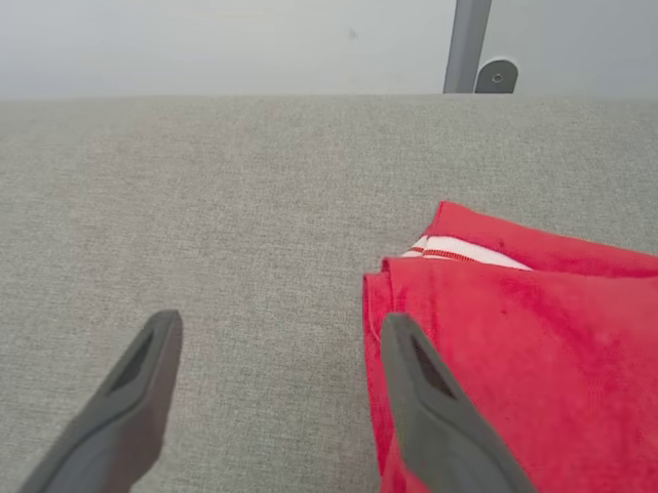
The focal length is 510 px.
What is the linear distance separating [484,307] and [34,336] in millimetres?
205

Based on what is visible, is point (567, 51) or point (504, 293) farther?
point (567, 51)

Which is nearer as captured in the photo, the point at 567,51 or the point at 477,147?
the point at 477,147

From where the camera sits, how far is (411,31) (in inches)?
21.18

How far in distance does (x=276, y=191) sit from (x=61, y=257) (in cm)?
12.7

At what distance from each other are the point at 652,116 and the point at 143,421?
1.335 feet

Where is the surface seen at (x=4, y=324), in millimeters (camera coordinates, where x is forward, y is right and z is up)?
(236, -161, -39)

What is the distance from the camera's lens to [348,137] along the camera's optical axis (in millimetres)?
342

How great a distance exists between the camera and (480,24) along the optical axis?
59.3cm

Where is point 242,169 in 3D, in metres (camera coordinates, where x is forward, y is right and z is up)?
(0.314, -0.054, 0.048)

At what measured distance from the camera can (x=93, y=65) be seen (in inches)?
22.77

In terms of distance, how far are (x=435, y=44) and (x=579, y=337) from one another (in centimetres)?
43.4

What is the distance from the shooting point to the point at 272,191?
11.79 inches

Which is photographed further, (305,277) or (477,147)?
(477,147)

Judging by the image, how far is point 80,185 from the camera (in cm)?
30.4

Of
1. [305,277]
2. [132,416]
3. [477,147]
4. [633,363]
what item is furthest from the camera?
[477,147]

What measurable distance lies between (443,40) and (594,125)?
23.7cm

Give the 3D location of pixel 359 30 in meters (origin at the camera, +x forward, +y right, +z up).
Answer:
(0.538, 0.032, 0.229)

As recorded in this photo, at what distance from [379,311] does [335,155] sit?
0.500 ft

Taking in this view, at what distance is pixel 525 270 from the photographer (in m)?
0.223

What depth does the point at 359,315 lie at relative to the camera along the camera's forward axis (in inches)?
9.58

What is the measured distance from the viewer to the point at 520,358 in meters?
0.193

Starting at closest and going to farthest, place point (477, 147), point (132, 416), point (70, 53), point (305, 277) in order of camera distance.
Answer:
point (132, 416), point (305, 277), point (477, 147), point (70, 53)
